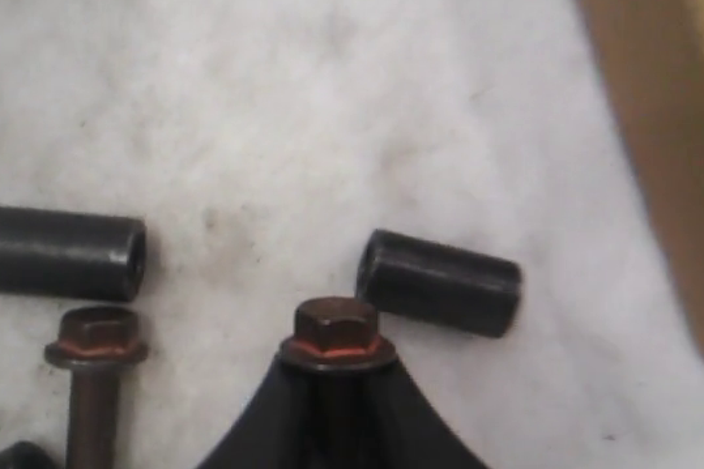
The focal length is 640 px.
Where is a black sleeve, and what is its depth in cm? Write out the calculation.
Pixel: (439, 282)
Edge pixels: (429, 323), (448, 246)
Span in pixels = √((448 − 429)² + (323 − 246)²) = 79 px
Physical span ≈ 1.7 cm
Depth = focal length × physical span / span in pixels = 640 × 1.7 / 79 = 13.8 cm
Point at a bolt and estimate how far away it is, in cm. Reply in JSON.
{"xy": [338, 331], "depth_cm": 10.7}
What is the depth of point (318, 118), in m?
0.14
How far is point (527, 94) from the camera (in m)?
0.15
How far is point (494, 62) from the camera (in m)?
0.15
